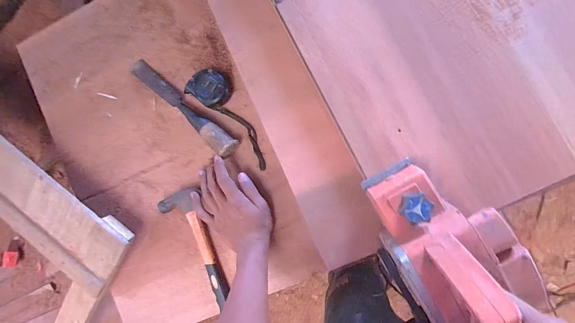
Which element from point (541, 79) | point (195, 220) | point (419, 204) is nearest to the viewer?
point (419, 204)

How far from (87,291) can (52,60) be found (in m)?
0.449

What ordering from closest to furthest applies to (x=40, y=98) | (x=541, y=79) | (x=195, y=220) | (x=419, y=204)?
1. (x=419, y=204)
2. (x=541, y=79)
3. (x=195, y=220)
4. (x=40, y=98)

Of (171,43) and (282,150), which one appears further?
(171,43)

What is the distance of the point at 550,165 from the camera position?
0.386 meters

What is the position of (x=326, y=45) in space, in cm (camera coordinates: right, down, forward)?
(5.7, -16.8, 42.7)

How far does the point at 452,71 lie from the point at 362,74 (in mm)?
120

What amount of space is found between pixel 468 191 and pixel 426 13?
0.251m

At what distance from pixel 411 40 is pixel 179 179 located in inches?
17.43

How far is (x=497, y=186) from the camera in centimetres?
39.3

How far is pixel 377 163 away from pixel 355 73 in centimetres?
13.3

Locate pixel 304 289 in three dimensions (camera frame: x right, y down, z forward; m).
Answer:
(0.080, 0.590, 1.357)

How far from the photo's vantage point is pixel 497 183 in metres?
0.393

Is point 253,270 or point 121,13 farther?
point 121,13

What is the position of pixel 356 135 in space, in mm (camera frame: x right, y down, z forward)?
(99, -37, 421)

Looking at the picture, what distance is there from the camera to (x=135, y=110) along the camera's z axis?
55.4cm

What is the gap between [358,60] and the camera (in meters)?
0.417

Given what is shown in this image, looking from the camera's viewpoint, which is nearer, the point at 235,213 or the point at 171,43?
the point at 235,213

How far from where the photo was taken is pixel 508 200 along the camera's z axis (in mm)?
391

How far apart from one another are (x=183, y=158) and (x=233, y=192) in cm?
13.7

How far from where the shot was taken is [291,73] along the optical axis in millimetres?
447

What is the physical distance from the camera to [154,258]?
0.544 metres

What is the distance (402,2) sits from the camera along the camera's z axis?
1.345 ft
